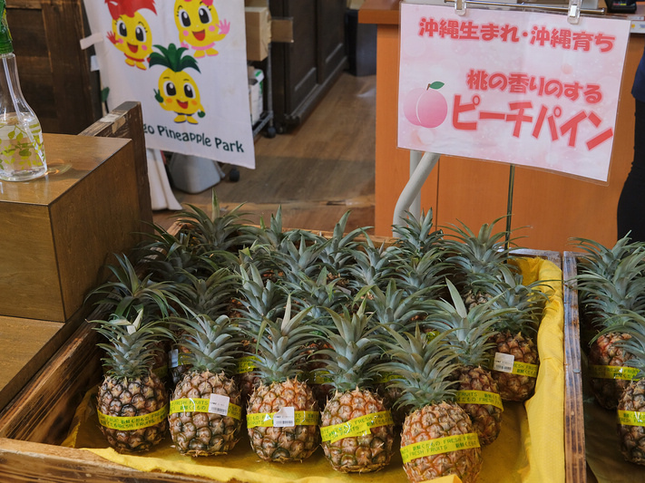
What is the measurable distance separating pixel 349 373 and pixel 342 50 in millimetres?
5158

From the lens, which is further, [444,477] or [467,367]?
[467,367]

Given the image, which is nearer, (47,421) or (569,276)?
(47,421)

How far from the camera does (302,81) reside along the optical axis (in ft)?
16.3

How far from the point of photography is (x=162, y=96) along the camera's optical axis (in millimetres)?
3369

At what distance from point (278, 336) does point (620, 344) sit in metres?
0.70

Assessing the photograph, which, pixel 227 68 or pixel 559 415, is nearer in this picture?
pixel 559 415

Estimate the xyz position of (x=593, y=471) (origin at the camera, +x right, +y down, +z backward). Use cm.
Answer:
(53, 45, -136)

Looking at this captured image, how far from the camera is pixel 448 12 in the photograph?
1547 mm

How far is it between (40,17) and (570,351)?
309cm

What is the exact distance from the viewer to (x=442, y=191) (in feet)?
9.70

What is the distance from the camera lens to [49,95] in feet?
11.8

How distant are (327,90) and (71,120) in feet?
8.32

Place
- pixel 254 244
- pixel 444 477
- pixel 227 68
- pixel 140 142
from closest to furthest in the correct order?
1. pixel 444 477
2. pixel 254 244
3. pixel 140 142
4. pixel 227 68

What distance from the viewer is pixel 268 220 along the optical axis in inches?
139

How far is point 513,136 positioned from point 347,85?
4.38 metres

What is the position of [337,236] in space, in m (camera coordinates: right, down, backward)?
(0.04, -0.01, -1.65)

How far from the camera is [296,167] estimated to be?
14.2 feet

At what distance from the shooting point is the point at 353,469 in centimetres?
127

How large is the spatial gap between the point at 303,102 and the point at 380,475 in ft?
13.3

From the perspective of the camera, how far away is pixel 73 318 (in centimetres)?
147

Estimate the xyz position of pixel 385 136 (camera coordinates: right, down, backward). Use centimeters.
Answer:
(26, -44, -289)

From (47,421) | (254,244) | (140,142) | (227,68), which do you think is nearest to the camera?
(47,421)
